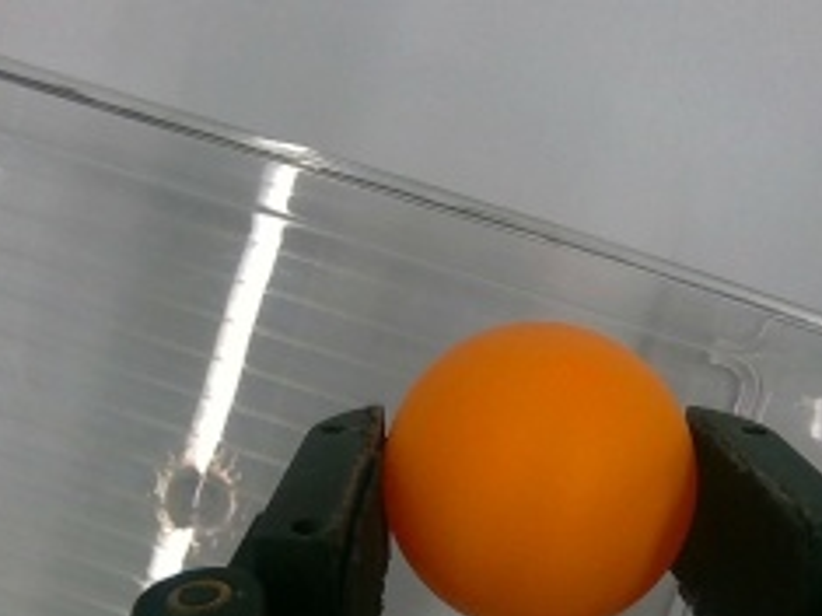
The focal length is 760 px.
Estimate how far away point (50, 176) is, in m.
0.198
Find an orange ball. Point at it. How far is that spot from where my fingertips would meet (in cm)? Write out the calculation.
Where the fingertips would meet: at (533, 470), depth ~ 11.4 cm
Orange ball: at (536, 481), depth ~ 7.6 cm
Ahead = object depth - fingertip depth = 7.6 - 11.4 = -3.8 cm
Right of the fingertips ~ -0.3 cm
Down from the fingertips ~ -0.1 cm
Distance = sqrt(ahead**2 + right**2 + down**2) = sqrt((-3.8)**2 + (-0.3)**2 + (-0.1)**2) = 3.8 cm
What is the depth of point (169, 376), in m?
0.201
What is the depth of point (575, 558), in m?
0.076
